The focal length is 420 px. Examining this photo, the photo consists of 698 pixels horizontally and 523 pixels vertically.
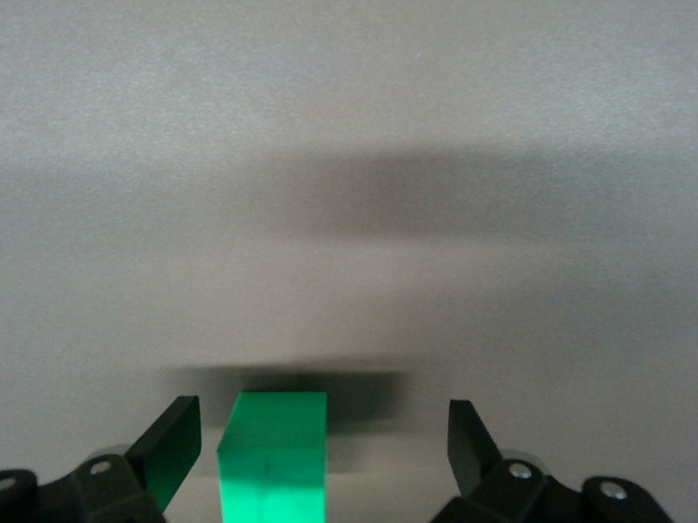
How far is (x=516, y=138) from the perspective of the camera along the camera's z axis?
0.482 feet

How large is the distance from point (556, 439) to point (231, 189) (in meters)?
0.17

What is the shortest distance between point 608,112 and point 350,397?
14.2 centimetres

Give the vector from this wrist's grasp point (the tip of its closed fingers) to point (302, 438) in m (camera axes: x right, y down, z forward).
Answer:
(-0.006, -0.004, -0.022)

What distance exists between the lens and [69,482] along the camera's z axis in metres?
0.10

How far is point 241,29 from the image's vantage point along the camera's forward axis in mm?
138

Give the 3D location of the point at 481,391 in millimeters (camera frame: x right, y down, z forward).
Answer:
(53, 52, 174)

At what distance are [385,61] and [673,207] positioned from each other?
117 mm

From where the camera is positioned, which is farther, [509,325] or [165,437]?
[509,325]

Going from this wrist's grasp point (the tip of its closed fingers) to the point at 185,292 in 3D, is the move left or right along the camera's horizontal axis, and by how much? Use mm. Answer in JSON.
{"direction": "left", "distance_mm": 54}

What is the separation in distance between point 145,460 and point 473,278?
123 mm

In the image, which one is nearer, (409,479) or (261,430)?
(261,430)

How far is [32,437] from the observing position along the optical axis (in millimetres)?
179

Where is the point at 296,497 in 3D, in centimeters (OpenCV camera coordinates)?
(-1.8, 7.5, 13.7)

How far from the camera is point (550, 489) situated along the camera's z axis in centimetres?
10.2

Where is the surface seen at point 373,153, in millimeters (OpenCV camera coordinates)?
(7, -40, 148)

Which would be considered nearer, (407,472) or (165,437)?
(165,437)

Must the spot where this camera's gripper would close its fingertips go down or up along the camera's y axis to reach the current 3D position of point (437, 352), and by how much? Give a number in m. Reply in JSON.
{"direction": "up", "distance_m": 0.028}

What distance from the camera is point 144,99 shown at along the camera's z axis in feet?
0.47

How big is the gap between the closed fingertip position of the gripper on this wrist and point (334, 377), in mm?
19

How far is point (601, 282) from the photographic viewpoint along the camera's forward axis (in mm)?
161

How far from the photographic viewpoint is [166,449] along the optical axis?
0.12m

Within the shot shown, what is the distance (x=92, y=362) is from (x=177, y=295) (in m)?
0.05

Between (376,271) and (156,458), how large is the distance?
0.09 meters

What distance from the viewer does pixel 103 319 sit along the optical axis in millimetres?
165
